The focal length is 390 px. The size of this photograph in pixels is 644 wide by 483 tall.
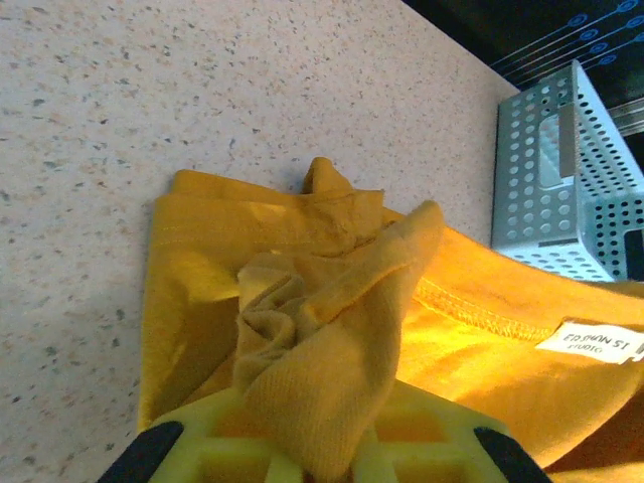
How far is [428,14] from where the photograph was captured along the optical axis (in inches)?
15.43

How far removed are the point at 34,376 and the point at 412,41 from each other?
0.359 m

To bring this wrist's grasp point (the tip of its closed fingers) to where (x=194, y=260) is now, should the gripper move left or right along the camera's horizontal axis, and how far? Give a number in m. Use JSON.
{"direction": "left", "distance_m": 0.058}

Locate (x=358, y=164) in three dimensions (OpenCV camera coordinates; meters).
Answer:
(0.026, -0.054, 0.276)

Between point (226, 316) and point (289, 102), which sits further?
point (289, 102)

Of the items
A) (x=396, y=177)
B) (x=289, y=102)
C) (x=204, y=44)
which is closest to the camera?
(x=204, y=44)

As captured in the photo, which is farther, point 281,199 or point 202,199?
point 281,199

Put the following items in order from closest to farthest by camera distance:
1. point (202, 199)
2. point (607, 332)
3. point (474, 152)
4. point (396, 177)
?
point (607, 332) < point (202, 199) < point (396, 177) < point (474, 152)

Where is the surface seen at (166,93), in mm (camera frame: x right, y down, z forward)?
(-76, -73, 191)

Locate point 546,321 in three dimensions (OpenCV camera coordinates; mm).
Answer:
(76, 27, 131)

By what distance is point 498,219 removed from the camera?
390 millimetres

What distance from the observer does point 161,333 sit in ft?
0.535

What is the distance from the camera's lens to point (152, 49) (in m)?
0.190

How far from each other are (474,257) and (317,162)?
0.136 metres

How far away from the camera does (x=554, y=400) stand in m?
0.150

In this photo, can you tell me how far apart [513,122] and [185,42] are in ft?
1.154

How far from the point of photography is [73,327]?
0.152m

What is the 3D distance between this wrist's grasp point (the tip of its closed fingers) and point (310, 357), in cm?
3.4

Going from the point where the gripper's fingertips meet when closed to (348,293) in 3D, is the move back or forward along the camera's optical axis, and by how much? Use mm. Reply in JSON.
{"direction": "back", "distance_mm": 20}

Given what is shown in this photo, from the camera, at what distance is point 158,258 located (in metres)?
0.169

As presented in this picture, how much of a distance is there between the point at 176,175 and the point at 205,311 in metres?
0.066

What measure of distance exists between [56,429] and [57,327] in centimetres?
3.7

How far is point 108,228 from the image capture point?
166 millimetres

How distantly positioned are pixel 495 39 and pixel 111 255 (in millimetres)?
456

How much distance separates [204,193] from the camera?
18.9 centimetres

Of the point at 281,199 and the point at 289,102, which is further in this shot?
the point at 289,102

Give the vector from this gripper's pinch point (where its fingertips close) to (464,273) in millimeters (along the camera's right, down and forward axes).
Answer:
(40, -25, 20)
